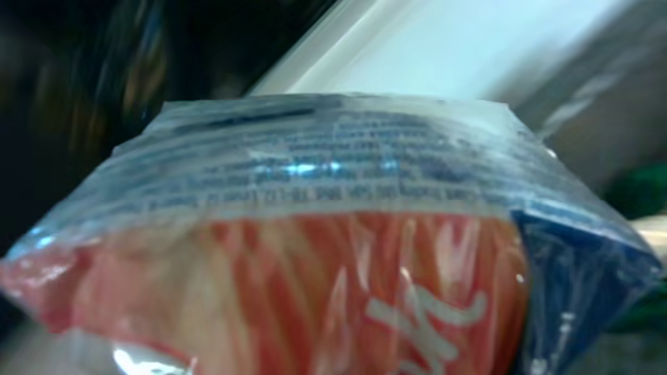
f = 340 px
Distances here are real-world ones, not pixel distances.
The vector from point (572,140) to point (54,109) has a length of 54.2 cm.
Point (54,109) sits 35.3 cm from the camera.
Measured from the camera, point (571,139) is 34.5 cm away.
